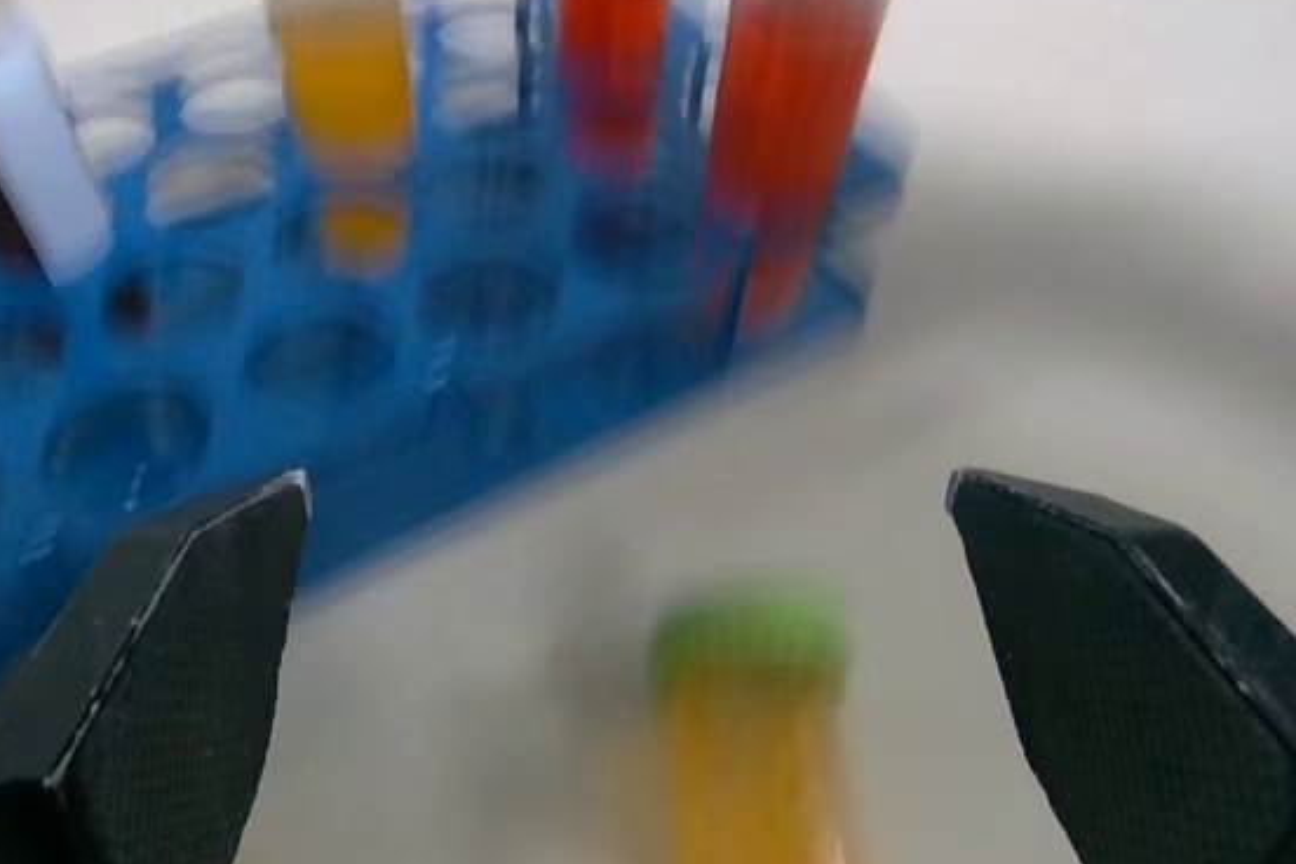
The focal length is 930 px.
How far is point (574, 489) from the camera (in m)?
0.20
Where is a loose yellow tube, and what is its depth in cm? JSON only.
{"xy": [754, 797], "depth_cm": 14.2}
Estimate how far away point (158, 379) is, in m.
0.17
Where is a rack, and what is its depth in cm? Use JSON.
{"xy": [8, 536], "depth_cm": 14.9}
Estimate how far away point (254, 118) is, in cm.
21.7
